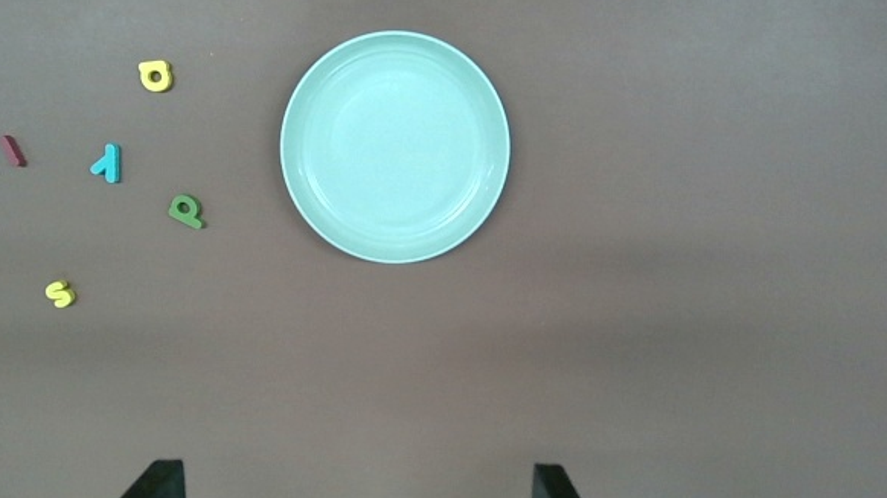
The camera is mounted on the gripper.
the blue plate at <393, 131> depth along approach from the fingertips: 38 cm.
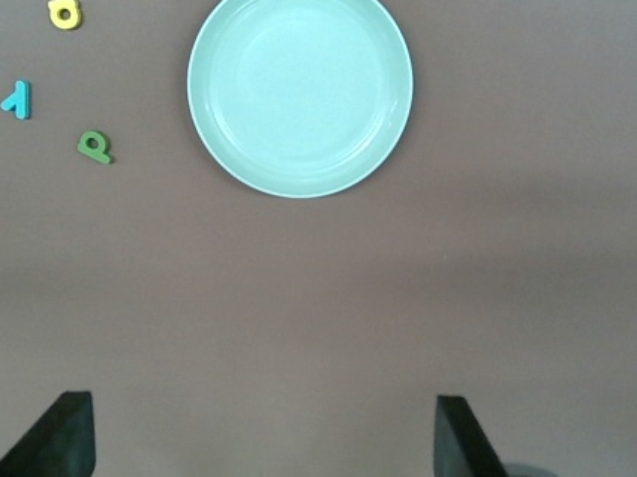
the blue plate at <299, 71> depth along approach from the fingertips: 38 cm.
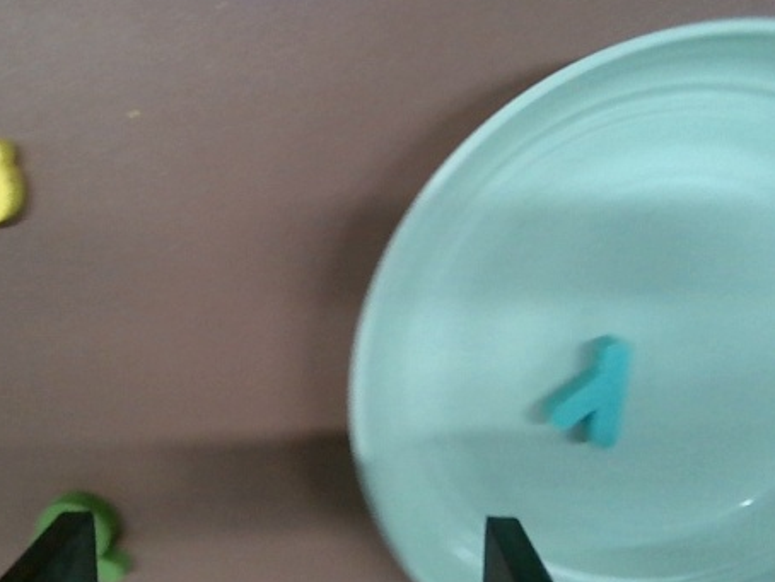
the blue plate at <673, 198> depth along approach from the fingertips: 4 cm.
